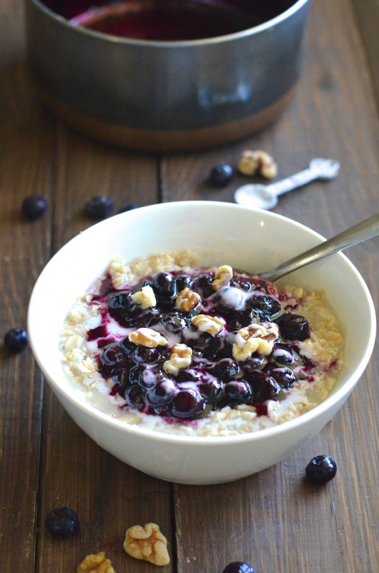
Question: Give me the range from the camera to the small decorative spoon @ x=285, y=184. No need to be exact. Use a full sentence.
Answer: Seen from the camera, the small decorative spoon @ x=285, y=184 lies at a depth of 0.59 m.

Question: Is the walnut piece on table @ x=147, y=544 at less than 1 m from the camera? Yes or no?
Answer: Yes

Question: By what amount is pixel x=26, y=218 deeper than the chopped walnut on oatmeal @ x=255, y=340? No need to be exact. Use a full sentence.
Answer: From the camera, pixel x=26, y=218 is more distant than the chopped walnut on oatmeal @ x=255, y=340 by 0.14 m.

Question: If you measured from the camera, would the scattered blueberry on table @ x=62, y=523 or pixel x=180, y=226 be closer? Use a full sentence.
Answer: Between the scattered blueberry on table @ x=62, y=523 and pixel x=180, y=226, the one closer to the camera is the scattered blueberry on table @ x=62, y=523.

